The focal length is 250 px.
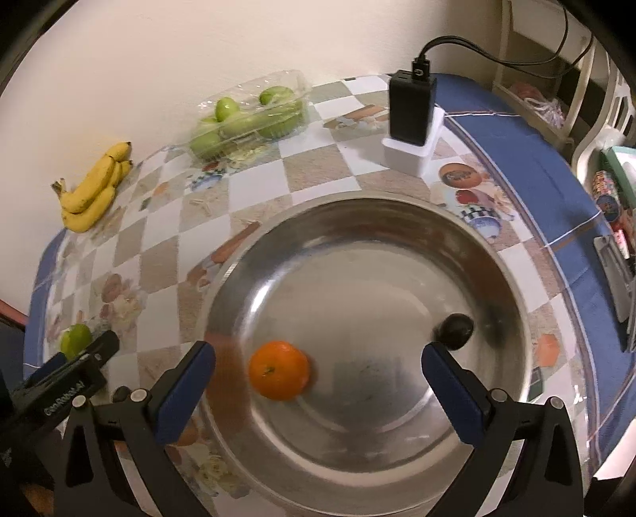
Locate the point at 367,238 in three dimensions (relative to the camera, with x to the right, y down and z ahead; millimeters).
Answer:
(41, -29, 194)

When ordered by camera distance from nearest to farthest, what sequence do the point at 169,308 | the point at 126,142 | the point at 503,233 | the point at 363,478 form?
the point at 363,478, the point at 503,233, the point at 169,308, the point at 126,142

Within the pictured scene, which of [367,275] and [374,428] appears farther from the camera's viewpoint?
[367,275]

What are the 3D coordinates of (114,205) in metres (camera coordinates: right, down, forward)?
(-0.373, -0.126, 0.321)

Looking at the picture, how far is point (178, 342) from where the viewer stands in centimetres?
19.3

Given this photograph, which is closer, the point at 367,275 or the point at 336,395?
the point at 336,395

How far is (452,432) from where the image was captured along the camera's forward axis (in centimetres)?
12.6

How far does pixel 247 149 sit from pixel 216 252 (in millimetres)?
156

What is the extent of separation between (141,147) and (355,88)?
41.5 cm

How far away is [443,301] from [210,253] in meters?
0.212

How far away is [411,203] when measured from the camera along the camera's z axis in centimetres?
17.0

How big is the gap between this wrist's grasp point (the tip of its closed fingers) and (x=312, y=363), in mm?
48

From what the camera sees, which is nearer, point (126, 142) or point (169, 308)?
point (169, 308)

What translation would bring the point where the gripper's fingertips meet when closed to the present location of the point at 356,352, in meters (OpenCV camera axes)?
(0.027, 0.020, 0.037)

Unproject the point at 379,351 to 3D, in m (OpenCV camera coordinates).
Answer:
(0.045, 0.055, 0.164)

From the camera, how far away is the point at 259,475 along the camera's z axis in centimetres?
11.5

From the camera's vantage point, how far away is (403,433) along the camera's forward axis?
0.136m

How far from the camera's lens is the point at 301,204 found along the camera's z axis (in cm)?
18.5

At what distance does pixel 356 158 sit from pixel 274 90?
0.185 metres

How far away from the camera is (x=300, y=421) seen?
0.152 m

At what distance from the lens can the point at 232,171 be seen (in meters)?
0.269

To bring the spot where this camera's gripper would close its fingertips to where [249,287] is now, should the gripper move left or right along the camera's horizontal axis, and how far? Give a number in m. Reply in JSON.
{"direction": "left", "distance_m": 0.054}

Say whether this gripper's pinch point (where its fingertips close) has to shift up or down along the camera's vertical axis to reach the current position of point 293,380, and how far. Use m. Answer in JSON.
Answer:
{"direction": "down", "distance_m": 0.029}

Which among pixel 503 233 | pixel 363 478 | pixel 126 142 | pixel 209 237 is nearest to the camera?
pixel 363 478

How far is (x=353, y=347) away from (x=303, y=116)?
0.272 m

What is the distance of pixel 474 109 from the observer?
26.2 cm

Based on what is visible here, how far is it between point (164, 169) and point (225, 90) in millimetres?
163
